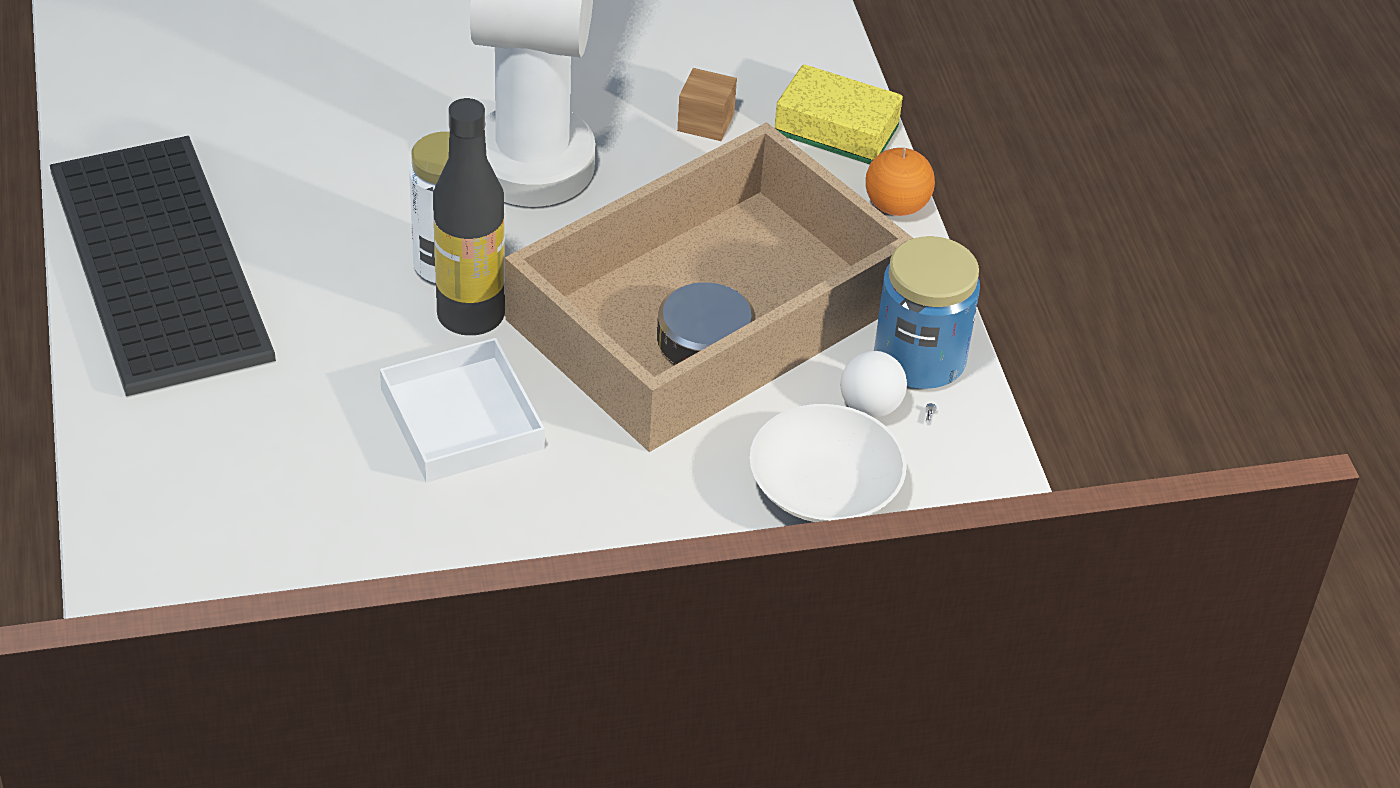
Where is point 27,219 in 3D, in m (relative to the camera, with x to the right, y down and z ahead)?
(-0.941, -0.244, 3.568)

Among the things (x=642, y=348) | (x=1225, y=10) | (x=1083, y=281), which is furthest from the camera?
(x=1225, y=10)

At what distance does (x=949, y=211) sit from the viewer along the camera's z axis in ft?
12.062

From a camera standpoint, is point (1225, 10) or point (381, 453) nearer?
point (381, 453)

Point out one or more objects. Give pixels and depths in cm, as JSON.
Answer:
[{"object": "sponge", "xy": [838, 114], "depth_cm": 240.3}, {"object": "can", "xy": [699, 318], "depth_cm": 220.5}]

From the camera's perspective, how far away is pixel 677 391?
2.117m

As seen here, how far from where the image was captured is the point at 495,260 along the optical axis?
85.84 inches

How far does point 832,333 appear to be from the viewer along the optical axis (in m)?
2.231

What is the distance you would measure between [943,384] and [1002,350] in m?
1.295

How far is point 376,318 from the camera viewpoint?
2239 millimetres

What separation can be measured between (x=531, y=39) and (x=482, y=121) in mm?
167

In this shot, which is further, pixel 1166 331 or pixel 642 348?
pixel 1166 331

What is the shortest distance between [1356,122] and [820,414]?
1978mm

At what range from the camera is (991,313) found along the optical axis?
353.4 cm

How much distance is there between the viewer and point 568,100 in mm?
2319

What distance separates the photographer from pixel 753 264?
230.7cm

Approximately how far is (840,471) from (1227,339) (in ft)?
4.992

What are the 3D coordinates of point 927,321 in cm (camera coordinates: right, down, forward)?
(19.2, -6.1, 214.6)
